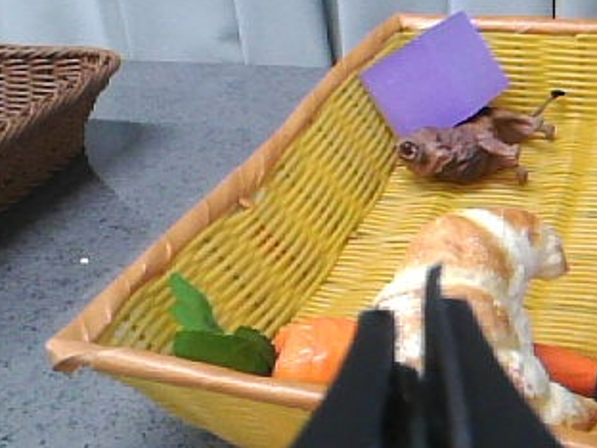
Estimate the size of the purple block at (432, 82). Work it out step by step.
Actual size ≈ 7.9 cm
Edge pixels: (382, 114), (487, 48)
Size in pixels = √((487 - 382)² + (114 - 48)²) = 124 px
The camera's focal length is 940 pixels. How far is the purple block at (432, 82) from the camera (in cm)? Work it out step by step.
Depth = focal length × actual size / size in pixels = 940 × 7.9 / 124 = 59.9 cm
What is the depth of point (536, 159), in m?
0.59
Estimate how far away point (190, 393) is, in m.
0.34
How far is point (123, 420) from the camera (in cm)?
41.0
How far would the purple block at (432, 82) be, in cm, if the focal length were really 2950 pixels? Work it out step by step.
Depth = focal length × actual size / size in pixels = 2950 × 7.9 / 124 = 187.9 cm
